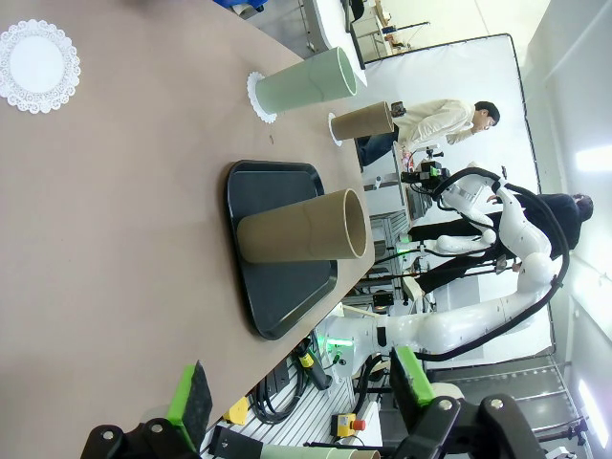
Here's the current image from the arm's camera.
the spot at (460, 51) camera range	102 inches
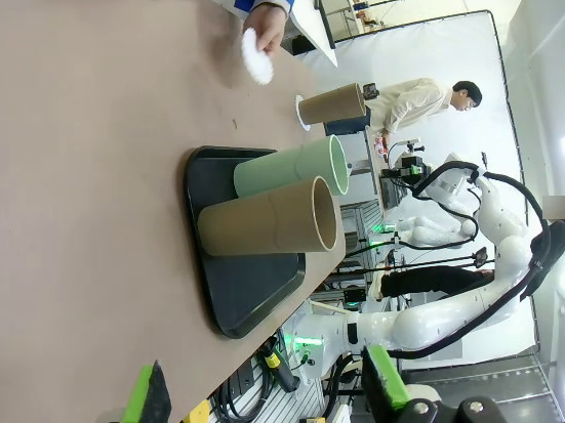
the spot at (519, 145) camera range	122 inches
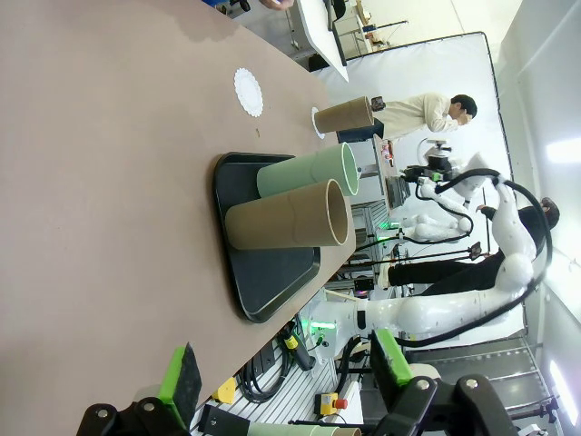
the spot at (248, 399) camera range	26 inches
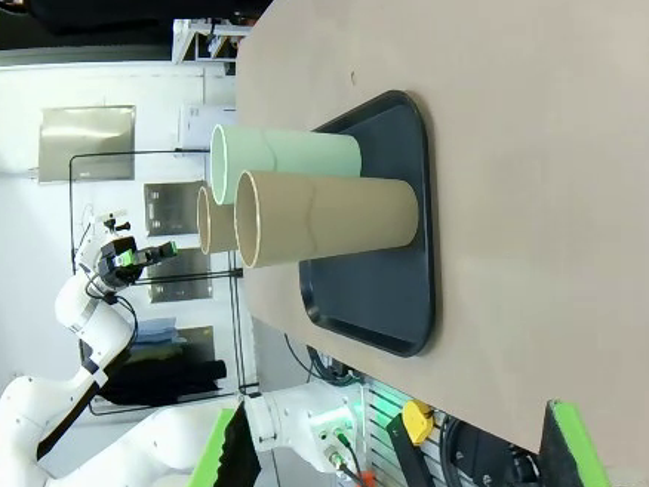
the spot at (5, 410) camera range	34 inches
